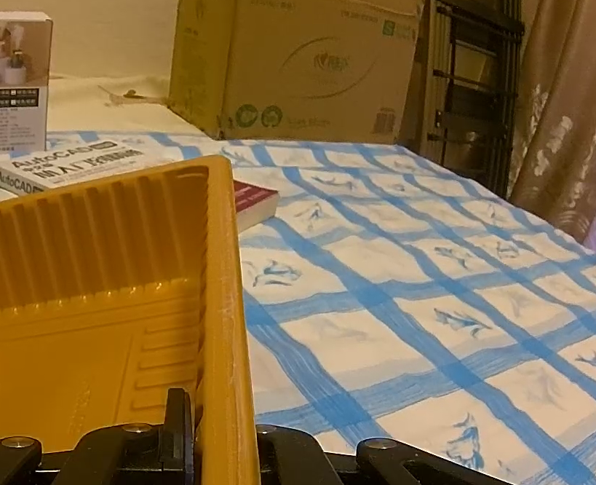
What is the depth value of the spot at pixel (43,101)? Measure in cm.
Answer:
61.6 cm.
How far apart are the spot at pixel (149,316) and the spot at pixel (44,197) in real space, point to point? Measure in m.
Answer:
0.100 m.
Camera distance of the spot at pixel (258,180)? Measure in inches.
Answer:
26.5 in.
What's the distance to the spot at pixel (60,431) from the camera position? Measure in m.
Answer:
0.200 m.
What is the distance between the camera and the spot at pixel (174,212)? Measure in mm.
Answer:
297 mm.
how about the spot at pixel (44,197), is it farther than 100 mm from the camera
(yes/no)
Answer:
Yes.
